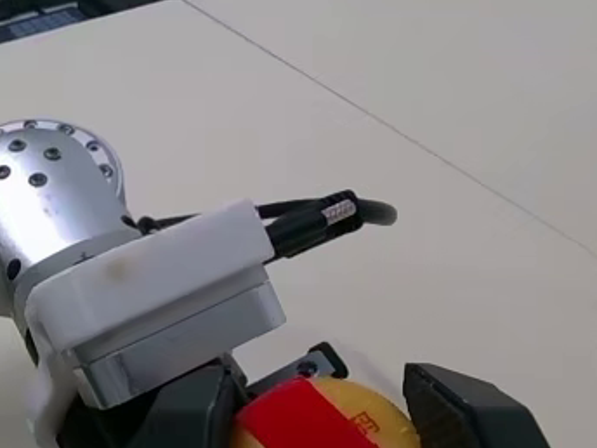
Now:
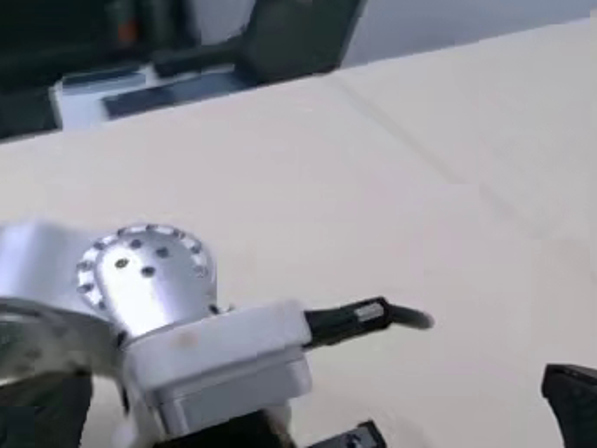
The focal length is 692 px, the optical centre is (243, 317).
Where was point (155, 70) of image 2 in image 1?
out of view
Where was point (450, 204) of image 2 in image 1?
[329, 118]
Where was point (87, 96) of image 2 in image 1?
out of view
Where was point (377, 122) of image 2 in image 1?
[241, 41]
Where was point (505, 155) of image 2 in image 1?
[378, 66]
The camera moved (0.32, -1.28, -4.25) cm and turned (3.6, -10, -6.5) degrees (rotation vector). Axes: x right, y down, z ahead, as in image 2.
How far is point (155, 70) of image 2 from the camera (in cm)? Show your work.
Match in image 1: out of view, so can't triangulate
Depth by eye ~ 110.9 cm
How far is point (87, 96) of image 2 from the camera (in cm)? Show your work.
Match in image 1: out of view, so can't triangulate
Depth by eye ~ 105.4 cm
